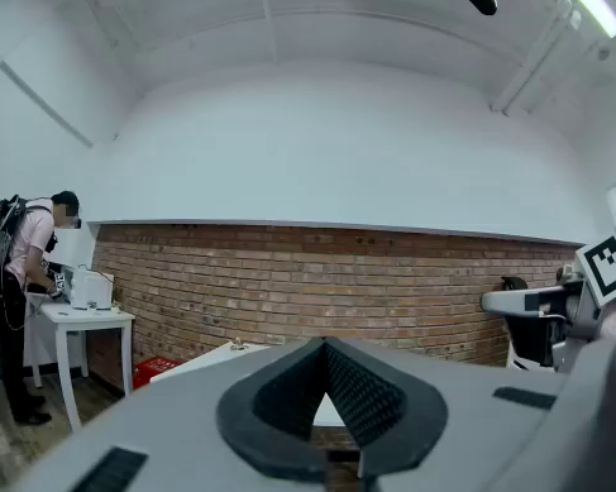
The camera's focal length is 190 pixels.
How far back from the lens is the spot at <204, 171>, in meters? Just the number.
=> 1.120
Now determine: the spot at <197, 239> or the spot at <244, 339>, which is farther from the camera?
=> spot at <197, 239>
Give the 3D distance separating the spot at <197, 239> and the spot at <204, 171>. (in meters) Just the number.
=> 0.448
